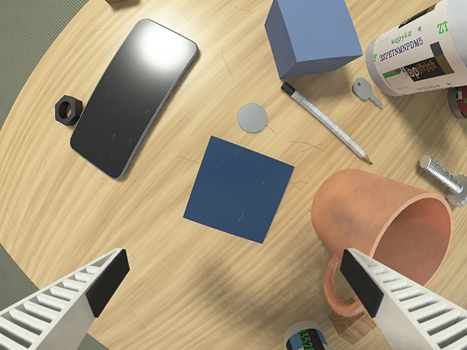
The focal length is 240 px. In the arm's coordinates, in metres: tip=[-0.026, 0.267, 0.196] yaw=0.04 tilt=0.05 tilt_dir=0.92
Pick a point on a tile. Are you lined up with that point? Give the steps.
Tile: pixel (237, 190)
Going straight down, the gripper lands at: (230, 200)
Gap right in the image: about 0.006 m
Gap up in the image: about 0.010 m
Image right, in the arm's axes = (cos(yaw), sin(yaw)) = (cos(0.04), sin(0.04)) = (0.999, 0.040)
Image up, in the arm's axes = (-sin(yaw), cos(yaw)) = (-0.040, 0.999)
Move = gap right * image right + gap up * image up = 0.006 * (0.999, 0.040) + 0.010 * (-0.040, 0.999) = (0.006, 0.010) m
New position = tip + move = (-0.026, 0.267) + (0.006, 0.010) = (-0.020, 0.277) m
Length of the move = sqrt(0.006^2 + 0.010^2) = 0.012 m
Lined up (within 0.02 m)? 0.012 < 0.02, so yes
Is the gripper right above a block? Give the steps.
Block: pixel (310, 36)
Going straight down, the gripper lands at: (230, 200)
Gap right in the image: about 0.054 m
Gap up in the image: about 0.127 m
Image right, in the arm's axes = (cos(yaw), sin(yaw)) = (cos(0.04), sin(0.04)) = (0.999, 0.040)
Image up, in the arm's axes = (-sin(yaw), cos(yaw)) = (-0.040, 0.999)
Move = gap right * image right + gap up * image up = 0.054 * (0.999, 0.040) + 0.127 * (-0.040, 0.999) = (0.049, 0.129) m
New position = tip + move = (-0.026, 0.267) + (0.049, 0.129) = (0.023, 0.396) m
Length of the move = sqrt(0.049^2 + 0.129^2) = 0.138 m
Lined up (within 0.02 m)? 0.138 >= 0.02, so no
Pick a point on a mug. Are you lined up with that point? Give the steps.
Mug: pixel (364, 219)
Going straight down, the gripper lands at: (230, 200)
Gap right in the image: about 0.080 m
Gap up in the image: about 0.009 m, after correcting for the viewing angle (in raw pixels, the point is below the landing spot)
Image right, in the arm's axes = (cos(yaw), sin(yaw)) = (cos(0.04), sin(0.04)) = (0.999, 0.040)
Image up, in the arm's axes = (-sin(yaw), cos(yaw)) = (-0.040, 0.999)
Move = gap right * image right + gap up * image up = 0.080 * (0.999, 0.040) + 0.009 * (-0.040, 0.999) = (0.080, 0.012) m
New position = tip + move = (-0.026, 0.267) + (0.080, 0.012) = (0.054, 0.279) m
Length of the move = sqrt(0.080^2 + 0.012^2) = 0.081 m
Lined up (within 0.02 m)? 0.081 >= 0.02, so no
